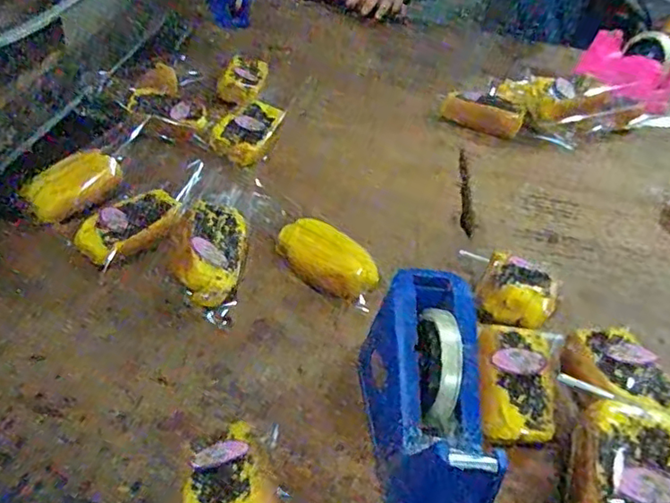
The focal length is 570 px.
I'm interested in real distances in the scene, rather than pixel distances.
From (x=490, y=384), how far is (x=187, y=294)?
0.917 ft

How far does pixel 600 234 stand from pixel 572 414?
1.144 ft

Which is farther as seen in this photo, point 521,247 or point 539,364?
point 521,247

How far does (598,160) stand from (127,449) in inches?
31.72

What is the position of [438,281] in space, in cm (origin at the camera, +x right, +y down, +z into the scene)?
(8.1, 2.6, 48.4)

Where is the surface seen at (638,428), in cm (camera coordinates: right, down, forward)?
(22.2, 13.4, 45.9)

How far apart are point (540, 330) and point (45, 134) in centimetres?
59.0

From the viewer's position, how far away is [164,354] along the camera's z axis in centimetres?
50.4

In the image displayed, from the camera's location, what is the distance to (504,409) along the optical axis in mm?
497

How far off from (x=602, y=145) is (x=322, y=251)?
0.60 meters

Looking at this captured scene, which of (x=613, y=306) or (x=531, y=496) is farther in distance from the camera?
(x=613, y=306)

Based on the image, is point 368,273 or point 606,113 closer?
point 368,273

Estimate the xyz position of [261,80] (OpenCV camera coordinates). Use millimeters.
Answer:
(-122, -267, 899)

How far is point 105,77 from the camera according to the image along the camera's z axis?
74.3 centimetres

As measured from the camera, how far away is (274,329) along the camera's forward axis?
55.1 centimetres

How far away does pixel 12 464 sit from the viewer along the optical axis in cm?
40.6

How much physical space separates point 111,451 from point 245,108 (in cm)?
52.4

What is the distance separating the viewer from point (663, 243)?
0.78m

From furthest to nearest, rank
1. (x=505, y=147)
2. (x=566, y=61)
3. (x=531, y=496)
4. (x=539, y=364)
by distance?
(x=566, y=61)
(x=505, y=147)
(x=539, y=364)
(x=531, y=496)

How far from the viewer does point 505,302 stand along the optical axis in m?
0.57

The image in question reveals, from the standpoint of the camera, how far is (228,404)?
0.47 meters

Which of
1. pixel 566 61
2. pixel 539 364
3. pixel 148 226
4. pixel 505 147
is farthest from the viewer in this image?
pixel 566 61

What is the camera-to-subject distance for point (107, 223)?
1.866ft
